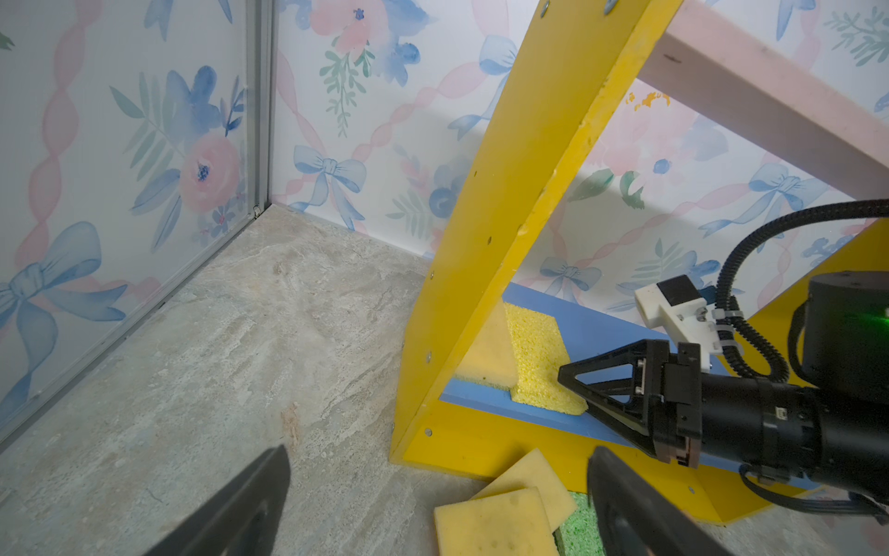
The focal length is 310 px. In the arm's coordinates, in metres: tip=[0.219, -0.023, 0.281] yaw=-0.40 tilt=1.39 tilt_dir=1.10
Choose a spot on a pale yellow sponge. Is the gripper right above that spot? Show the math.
Pale yellow sponge: pixel (538, 346)
Spot straight below the gripper: below the picture
Gap right in the picture ~ 0.167 m
Gap up in the picture ~ 0.189 m
Picture right, in the arm's axes = (cos(yaw), sin(yaw)) = (cos(-0.40), sin(-0.40)) = (0.921, -0.389)
Picture up, in the arm's axes = (-sin(yaw), cos(yaw)) = (0.389, 0.921)
Move = gap right * picture right + gap up * picture up = 0.167 * (0.921, -0.389) + 0.189 * (0.389, 0.921) = (0.227, 0.109) m
Goal = tip + move = (0.219, -0.023) + (0.227, 0.109) = (0.446, 0.086) m
Length of the move = sqrt(0.227**2 + 0.109**2) = 0.252 m
Lined up (within 0.02 m)? 0.252 >= 0.02, so no
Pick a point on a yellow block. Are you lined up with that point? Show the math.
Yellow block: pixel (501, 524)
Spot straight below the gripper: below the picture
Gap right in the picture ~ 0.159 m
Gap up in the picture ~ 0.066 m
Picture right, in the arm's axes = (cos(yaw), sin(yaw)) = (cos(-0.40), sin(-0.40)) = (0.921, -0.389)
Picture up, in the arm's axes = (-sin(yaw), cos(yaw)) = (0.389, 0.921)
Move = gap right * picture right + gap up * picture up = 0.159 * (0.921, -0.389) + 0.066 * (0.389, 0.921) = (0.172, -0.001) m
Goal = tip + move = (0.219, -0.023) + (0.172, -0.001) = (0.391, -0.024) m
Length of the move = sqrt(0.172**2 + (-0.001)**2) = 0.172 m
Lined up (within 0.02 m)? 0.172 >= 0.02, so no
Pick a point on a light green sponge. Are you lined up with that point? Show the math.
Light green sponge: pixel (575, 527)
Spot straight below the gripper: below the picture
Gap right in the picture ~ 0.273 m
Gap up in the picture ~ 0.081 m
Picture right, in the arm's axes = (cos(yaw), sin(yaw)) = (cos(-0.40), sin(-0.40)) = (0.921, -0.389)
Picture up, in the arm's axes = (-sin(yaw), cos(yaw)) = (0.389, 0.921)
Move = gap right * picture right + gap up * picture up = 0.273 * (0.921, -0.389) + 0.081 * (0.389, 0.921) = (0.283, -0.032) m
Goal = tip + move = (0.219, -0.023) + (0.283, -0.032) = (0.502, -0.055) m
Length of the move = sqrt(0.283**2 + (-0.032)**2) = 0.285 m
Lined up (within 0.02 m)? 0.285 >= 0.02, so no
